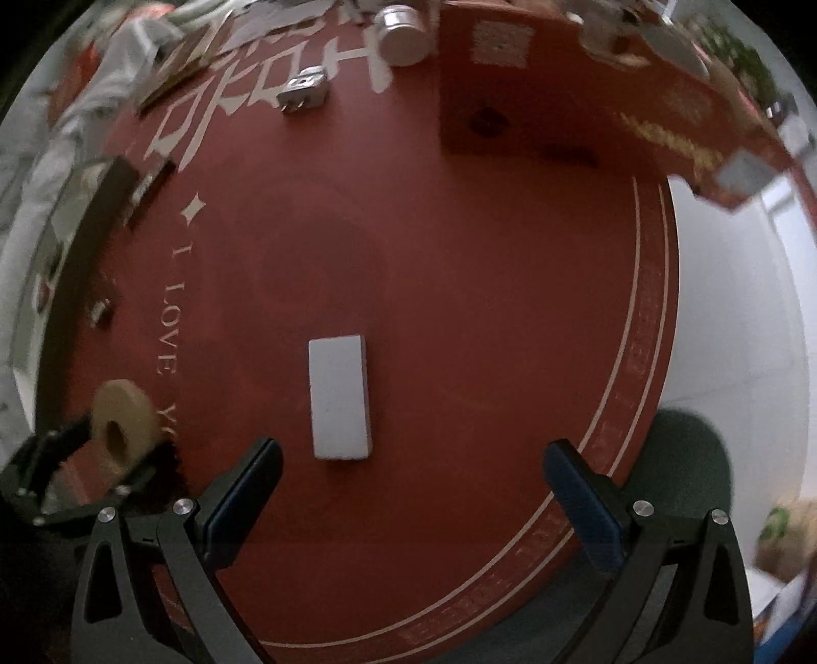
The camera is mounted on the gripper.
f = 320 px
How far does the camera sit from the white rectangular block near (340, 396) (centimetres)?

roughly 12.3 cm

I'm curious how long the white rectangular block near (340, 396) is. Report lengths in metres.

roughly 0.050 m

